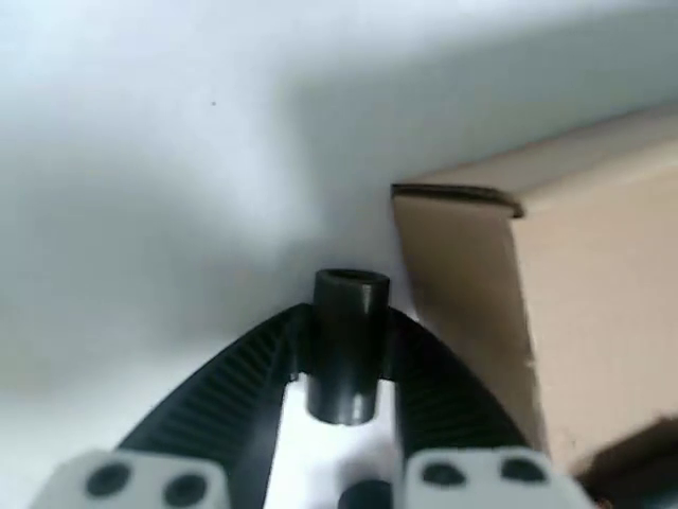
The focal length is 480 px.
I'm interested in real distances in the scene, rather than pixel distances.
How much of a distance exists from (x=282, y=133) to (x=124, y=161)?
4.3 centimetres

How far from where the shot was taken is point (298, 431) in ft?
0.544

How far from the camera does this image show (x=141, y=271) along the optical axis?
137 mm

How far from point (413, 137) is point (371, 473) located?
0.121m

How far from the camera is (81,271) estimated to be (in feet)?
0.437

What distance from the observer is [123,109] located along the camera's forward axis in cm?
12.7

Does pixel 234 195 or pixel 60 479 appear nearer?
pixel 60 479

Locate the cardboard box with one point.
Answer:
(551,286)

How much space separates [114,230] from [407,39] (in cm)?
10.0

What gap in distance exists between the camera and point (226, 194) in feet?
0.453

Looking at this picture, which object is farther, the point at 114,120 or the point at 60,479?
the point at 114,120

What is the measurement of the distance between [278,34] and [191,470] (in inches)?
4.36

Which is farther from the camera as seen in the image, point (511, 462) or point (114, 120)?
point (114, 120)

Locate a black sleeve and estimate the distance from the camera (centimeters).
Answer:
[348, 350], 12.8 centimeters

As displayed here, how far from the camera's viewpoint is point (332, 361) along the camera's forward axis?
12.9 centimetres

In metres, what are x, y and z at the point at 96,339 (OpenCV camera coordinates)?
(-0.073, 0.025, 0.139)

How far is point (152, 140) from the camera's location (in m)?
0.130

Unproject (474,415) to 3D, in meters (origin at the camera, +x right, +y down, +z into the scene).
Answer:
(0.024, 0.031, 0.091)

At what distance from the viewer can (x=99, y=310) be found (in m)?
0.137
